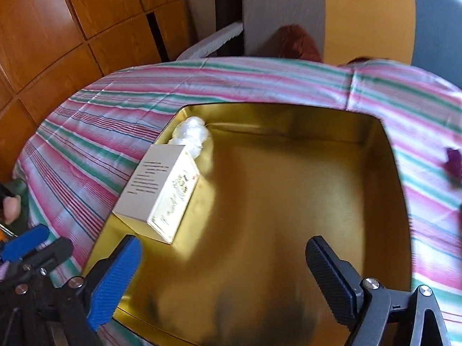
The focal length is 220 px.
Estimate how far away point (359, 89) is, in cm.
33.0
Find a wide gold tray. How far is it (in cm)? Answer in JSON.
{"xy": [295, 210], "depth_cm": 22.2}
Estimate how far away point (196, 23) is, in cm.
118.6
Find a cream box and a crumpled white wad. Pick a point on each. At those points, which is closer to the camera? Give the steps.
Cream box: pixel (157, 191), depth ≈ 20.0 cm
Crumpled white wad: pixel (191, 135), depth ≈ 27.3 cm
Comparison: 20.0 < 27.3
Closer to the camera: cream box
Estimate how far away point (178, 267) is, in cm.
20.7
